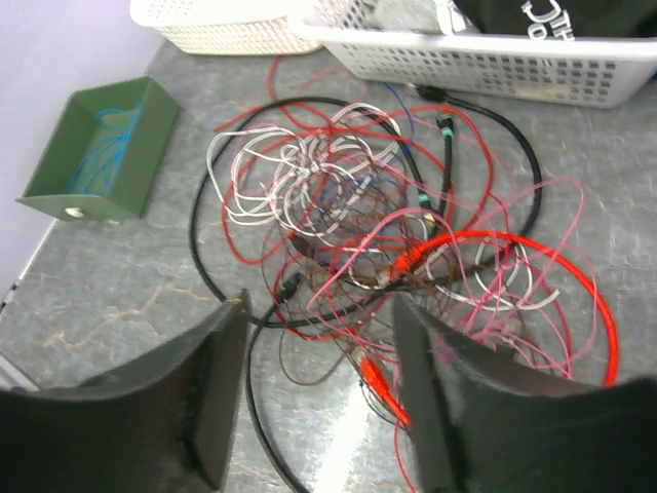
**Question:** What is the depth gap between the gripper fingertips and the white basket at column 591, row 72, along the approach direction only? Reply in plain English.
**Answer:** Moving straight along its axis, the tool tip reaches the level of the white basket at column 591, row 72 after 0.213 meters.

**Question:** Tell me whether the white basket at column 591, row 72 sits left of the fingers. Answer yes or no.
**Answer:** No.

